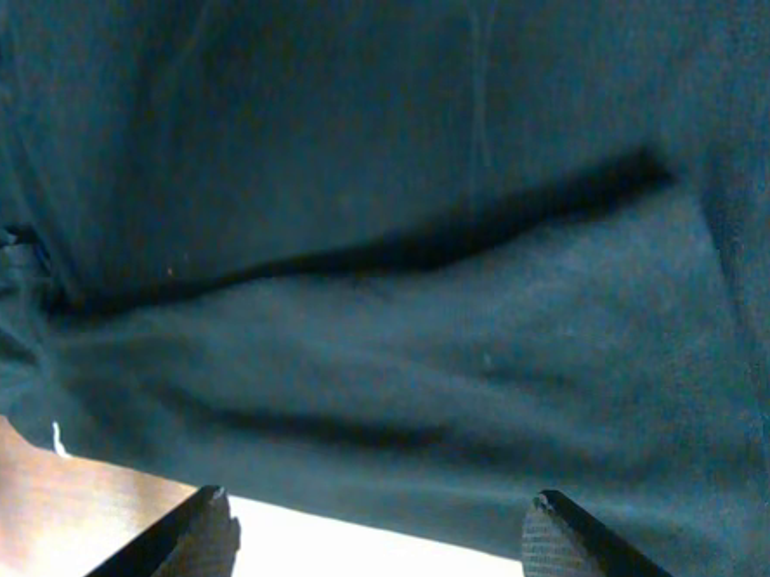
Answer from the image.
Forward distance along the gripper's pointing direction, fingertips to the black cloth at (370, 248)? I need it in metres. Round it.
0.16
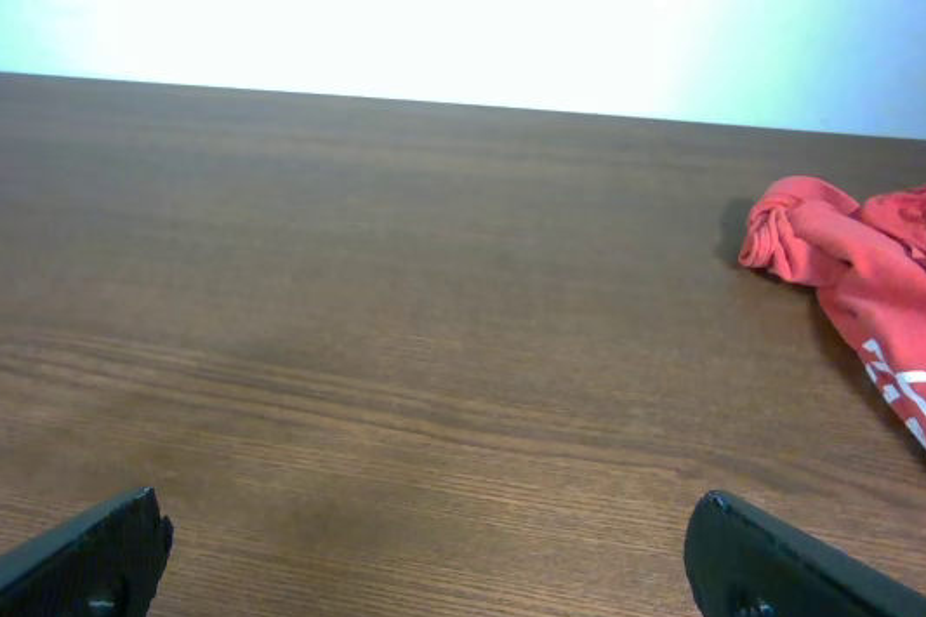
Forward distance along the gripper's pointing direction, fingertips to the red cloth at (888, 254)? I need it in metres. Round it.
0.24
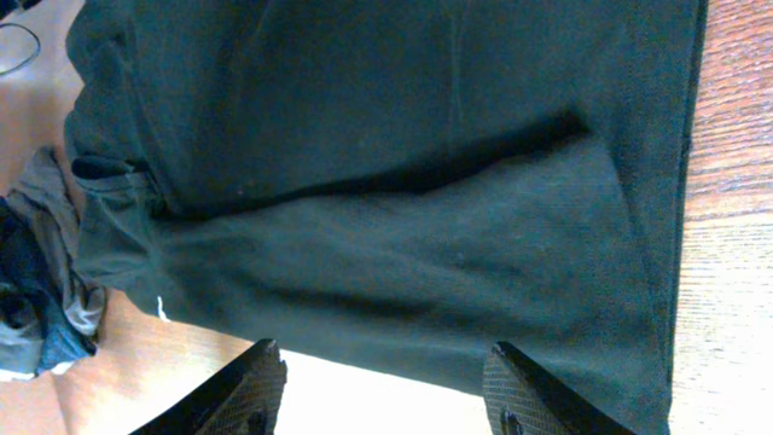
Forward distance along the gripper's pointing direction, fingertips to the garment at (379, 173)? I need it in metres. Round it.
0.16
